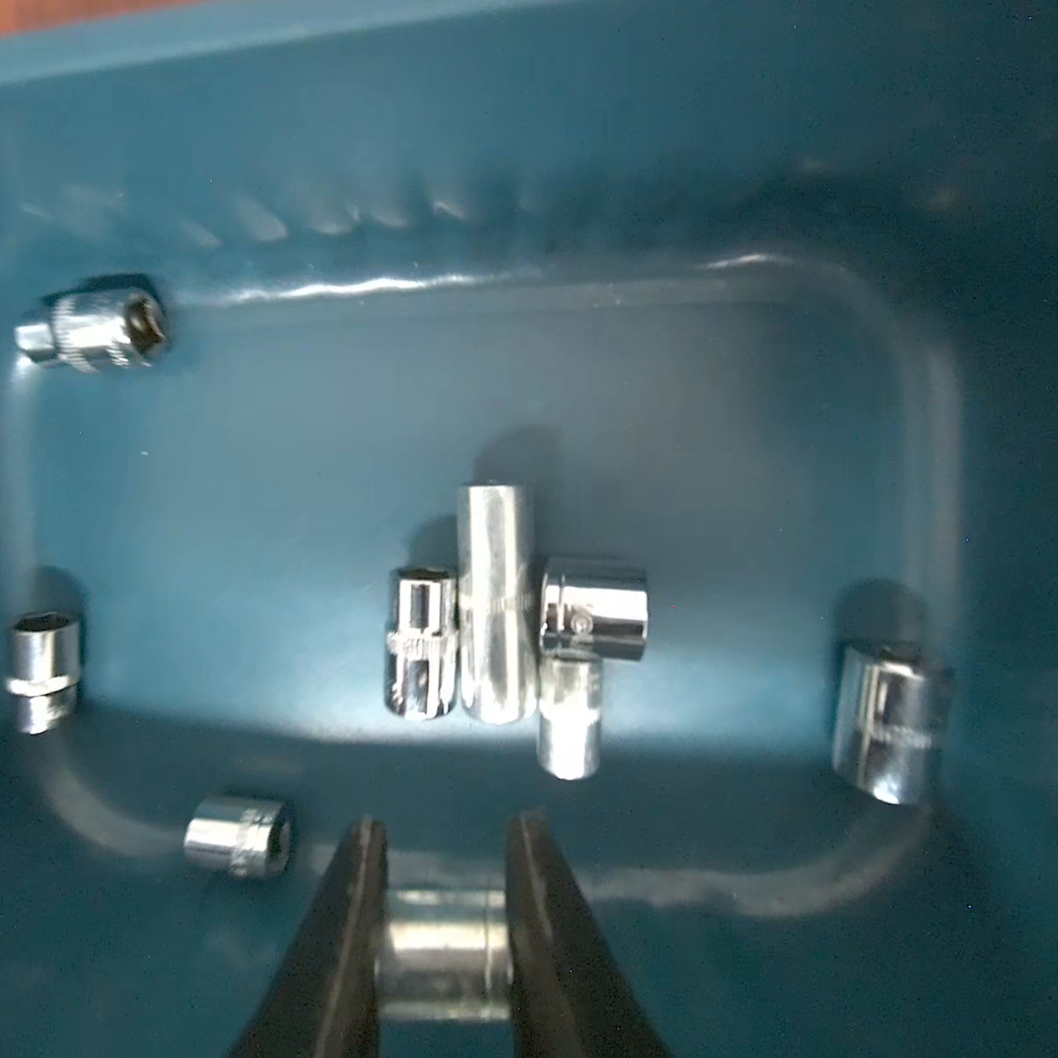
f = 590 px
Sanity check: how long is the long chrome cylindrical socket at 493,512 really (meters)?
Answer: 0.048 meters
Tell me if the long chrome cylindrical socket at 493,512 would slide into a 0.035 meters opening without touching the sides.
Answer: yes
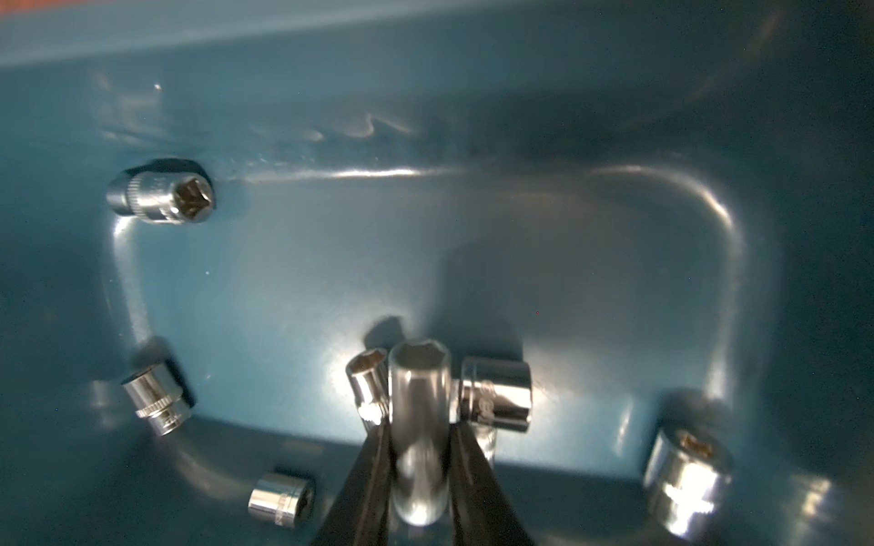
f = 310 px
Sanity check: how long is the short socket at 153,389 really (meters)?
Answer: 0.027 meters
